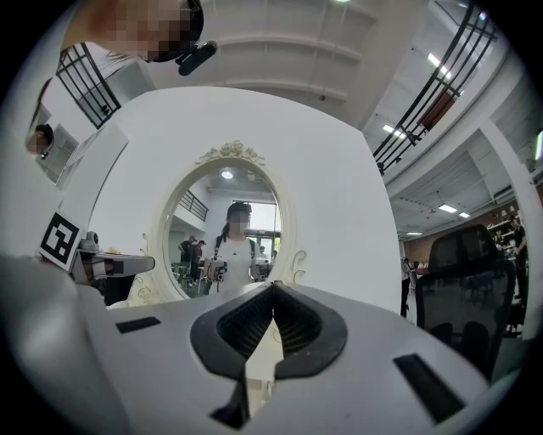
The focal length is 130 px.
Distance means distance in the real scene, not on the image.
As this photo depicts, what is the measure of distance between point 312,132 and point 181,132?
755mm

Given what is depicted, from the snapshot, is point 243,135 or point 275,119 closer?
point 243,135

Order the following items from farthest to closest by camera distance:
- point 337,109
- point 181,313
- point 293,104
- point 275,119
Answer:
point 337,109
point 293,104
point 275,119
point 181,313

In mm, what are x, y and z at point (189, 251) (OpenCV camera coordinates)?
(-297, 123, 408)

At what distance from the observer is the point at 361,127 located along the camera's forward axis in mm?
2994

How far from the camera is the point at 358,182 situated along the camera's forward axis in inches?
21.31

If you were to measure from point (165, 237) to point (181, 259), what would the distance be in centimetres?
11.0

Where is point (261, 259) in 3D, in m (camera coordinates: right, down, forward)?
(-0.035, 0.140, 0.416)

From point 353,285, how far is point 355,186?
16.72 inches

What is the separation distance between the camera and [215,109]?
66.5 cm

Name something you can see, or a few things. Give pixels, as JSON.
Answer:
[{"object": "mirror", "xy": [228, 224]}]

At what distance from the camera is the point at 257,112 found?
66.6cm

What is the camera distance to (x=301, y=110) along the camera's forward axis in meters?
0.728

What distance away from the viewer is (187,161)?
0.492m

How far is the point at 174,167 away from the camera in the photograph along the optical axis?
0.476m

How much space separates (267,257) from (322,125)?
2.737ft

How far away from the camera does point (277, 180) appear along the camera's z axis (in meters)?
0.467

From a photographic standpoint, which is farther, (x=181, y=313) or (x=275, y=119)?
(x=275, y=119)
